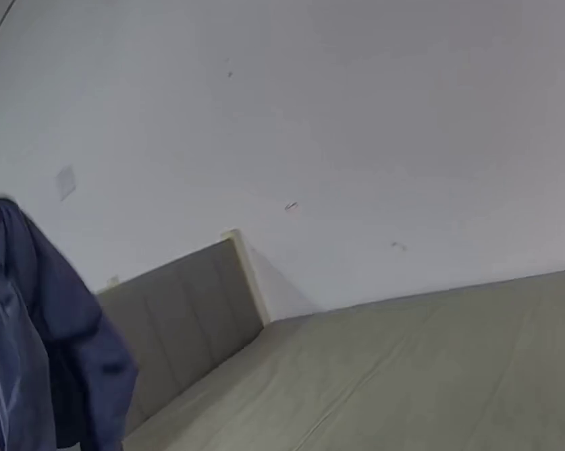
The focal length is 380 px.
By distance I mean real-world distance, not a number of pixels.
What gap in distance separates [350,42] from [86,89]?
145.4 centimetres

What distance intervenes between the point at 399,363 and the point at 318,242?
64.7cm

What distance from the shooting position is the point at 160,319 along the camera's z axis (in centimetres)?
107.4

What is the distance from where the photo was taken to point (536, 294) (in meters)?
0.819

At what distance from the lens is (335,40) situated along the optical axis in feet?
3.839

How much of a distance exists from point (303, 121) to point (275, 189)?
25.9cm

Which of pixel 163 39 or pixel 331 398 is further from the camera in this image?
pixel 163 39

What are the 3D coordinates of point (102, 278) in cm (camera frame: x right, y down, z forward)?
(-104.5, 25.5, 207.2)

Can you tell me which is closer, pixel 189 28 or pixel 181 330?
pixel 181 330

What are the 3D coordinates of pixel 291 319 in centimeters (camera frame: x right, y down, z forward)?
(2.8, 34.7, 139.0)

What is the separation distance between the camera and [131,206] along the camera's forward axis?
71.12 inches

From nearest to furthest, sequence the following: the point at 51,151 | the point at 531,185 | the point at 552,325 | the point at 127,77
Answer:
the point at 552,325, the point at 531,185, the point at 127,77, the point at 51,151

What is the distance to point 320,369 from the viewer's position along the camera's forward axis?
865 millimetres

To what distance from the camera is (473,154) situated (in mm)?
1017

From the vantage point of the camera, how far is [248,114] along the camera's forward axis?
1386 millimetres

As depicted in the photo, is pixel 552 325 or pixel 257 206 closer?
pixel 552 325

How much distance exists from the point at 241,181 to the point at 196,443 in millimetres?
967

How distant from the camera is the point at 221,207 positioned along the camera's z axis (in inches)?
60.02

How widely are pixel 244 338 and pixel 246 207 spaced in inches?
19.11

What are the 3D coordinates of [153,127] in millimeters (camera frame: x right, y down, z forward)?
(-575, -446, 1643)

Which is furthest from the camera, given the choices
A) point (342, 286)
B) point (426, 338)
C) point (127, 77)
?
point (127, 77)

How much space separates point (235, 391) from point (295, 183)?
727 millimetres

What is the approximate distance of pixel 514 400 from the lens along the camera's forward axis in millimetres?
465
